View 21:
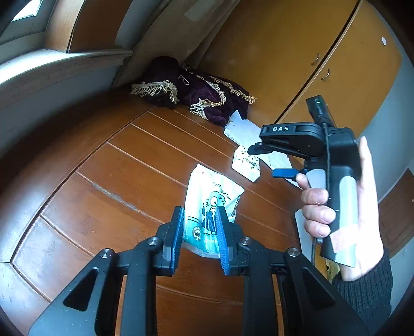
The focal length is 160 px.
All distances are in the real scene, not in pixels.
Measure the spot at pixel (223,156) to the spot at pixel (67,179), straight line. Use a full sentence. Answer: Measured point to point, the spot at pixel (223,156) and the spot at pixel (67,179) are 0.258 metres apart.
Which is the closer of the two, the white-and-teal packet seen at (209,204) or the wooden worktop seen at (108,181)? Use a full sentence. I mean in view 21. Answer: Of the white-and-teal packet seen at (209,204) and the wooden worktop seen at (108,181), nearest the camera position is the white-and-teal packet.
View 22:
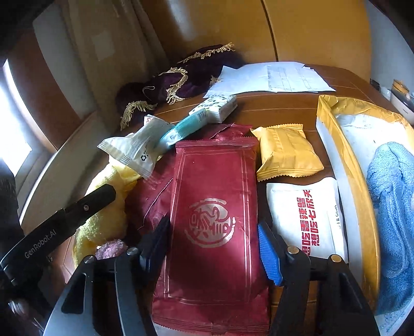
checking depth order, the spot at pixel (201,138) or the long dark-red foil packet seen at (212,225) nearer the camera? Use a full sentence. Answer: Between the spot at pixel (201,138) and the long dark-red foil packet seen at (212,225), the lens is nearest to the long dark-red foil packet seen at (212,225).
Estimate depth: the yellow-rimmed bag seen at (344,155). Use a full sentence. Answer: From the viewpoint of this photo, the yellow-rimmed bag seen at (344,155) is 0.097 metres away.
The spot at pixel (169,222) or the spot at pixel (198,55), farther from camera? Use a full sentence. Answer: Between the spot at pixel (169,222) and the spot at pixel (198,55), the object deeper in the scene is the spot at pixel (198,55).
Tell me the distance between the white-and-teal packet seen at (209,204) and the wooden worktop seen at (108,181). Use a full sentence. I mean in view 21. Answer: distance from the white-and-teal packet seen at (209,204) to the wooden worktop seen at (108,181) is roughly 0.109 metres
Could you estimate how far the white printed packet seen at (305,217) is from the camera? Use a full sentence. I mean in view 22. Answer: In camera coordinates, the white printed packet seen at (305,217) has a depth of 0.104 metres.
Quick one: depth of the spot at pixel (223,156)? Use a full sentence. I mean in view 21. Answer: Relative to the camera, the spot at pixel (223,156) sits at a depth of 0.303 metres.
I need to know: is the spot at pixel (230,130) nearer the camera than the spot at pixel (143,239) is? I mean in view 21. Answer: no
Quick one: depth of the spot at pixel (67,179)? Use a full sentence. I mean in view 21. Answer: The scene depth at the spot at pixel (67,179) is 0.124 metres.
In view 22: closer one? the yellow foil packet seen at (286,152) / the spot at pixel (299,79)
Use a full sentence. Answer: Checking the yellow foil packet seen at (286,152) against the spot at pixel (299,79), the one with less depth is the yellow foil packet seen at (286,152).
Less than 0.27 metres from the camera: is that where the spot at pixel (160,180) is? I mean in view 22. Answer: yes
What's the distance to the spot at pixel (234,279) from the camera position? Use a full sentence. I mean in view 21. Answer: The spot at pixel (234,279) is at a depth of 0.143 metres.
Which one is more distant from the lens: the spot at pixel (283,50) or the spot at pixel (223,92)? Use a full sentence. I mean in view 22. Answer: Of the spot at pixel (283,50) and the spot at pixel (223,92), the one with the larger depth is the spot at pixel (283,50).
